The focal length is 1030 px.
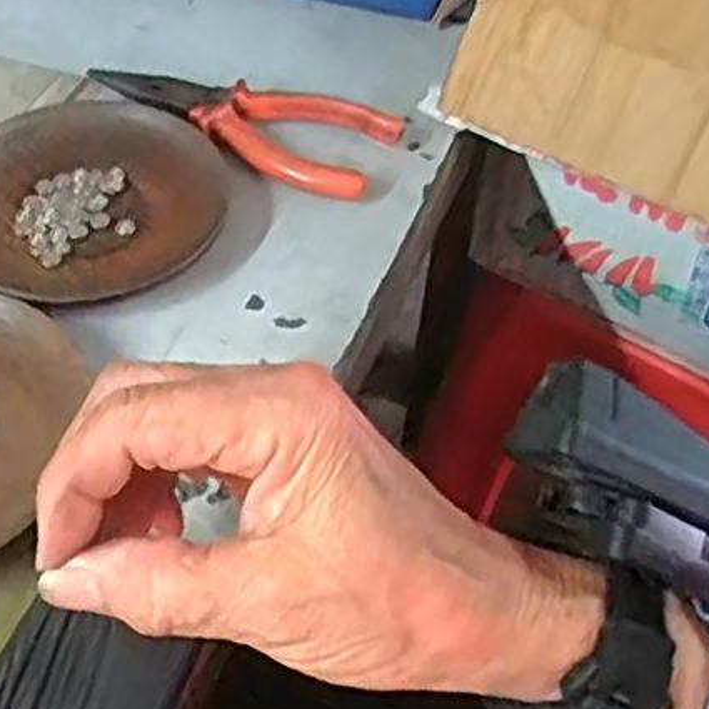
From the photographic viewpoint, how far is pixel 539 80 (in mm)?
436

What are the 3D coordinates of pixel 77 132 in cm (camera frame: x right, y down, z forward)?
(-12.0, -9.6, 42.7)

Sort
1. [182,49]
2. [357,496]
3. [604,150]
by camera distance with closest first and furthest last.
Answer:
[357,496]
[604,150]
[182,49]

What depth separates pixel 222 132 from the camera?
1.433ft

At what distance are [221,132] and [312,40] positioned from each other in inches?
3.73

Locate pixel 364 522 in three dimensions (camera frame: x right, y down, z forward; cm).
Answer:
(0.1, 3.8, 24.5)

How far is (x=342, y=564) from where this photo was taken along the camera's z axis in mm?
243

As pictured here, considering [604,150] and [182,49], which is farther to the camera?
[182,49]

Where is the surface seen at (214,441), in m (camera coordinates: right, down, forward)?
(-0.033, 0.020, 0.240)

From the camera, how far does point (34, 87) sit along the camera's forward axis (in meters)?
0.464

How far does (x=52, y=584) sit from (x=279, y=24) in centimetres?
34.4

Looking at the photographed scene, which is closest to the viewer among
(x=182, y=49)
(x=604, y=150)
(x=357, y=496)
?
(x=357, y=496)

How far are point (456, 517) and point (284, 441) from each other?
5.1cm

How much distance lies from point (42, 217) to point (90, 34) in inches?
5.78

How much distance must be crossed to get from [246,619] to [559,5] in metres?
0.294

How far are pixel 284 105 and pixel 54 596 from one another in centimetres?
26.4

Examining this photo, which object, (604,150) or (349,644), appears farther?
(604,150)

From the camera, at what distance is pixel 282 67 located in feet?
1.629

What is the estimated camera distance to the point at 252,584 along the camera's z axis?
240mm

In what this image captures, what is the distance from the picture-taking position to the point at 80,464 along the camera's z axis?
239mm

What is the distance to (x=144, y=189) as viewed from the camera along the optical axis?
41.7 cm

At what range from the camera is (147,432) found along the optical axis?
0.777ft
